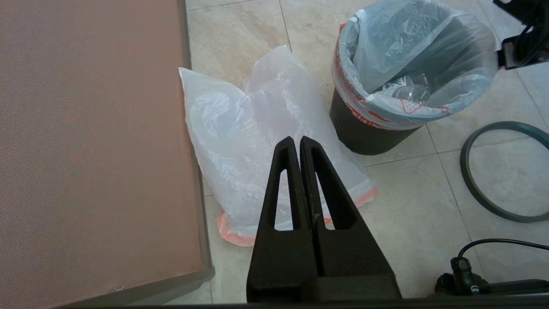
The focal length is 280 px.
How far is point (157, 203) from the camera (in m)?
0.435
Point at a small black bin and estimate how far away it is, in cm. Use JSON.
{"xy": [364, 137], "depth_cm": 59.4}
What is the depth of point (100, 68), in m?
0.372
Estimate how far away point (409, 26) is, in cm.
52.3
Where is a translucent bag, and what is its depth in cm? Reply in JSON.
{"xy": [411, 56], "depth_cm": 53.7}
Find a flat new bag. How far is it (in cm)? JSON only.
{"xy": [257, 129], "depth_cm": 63.0}
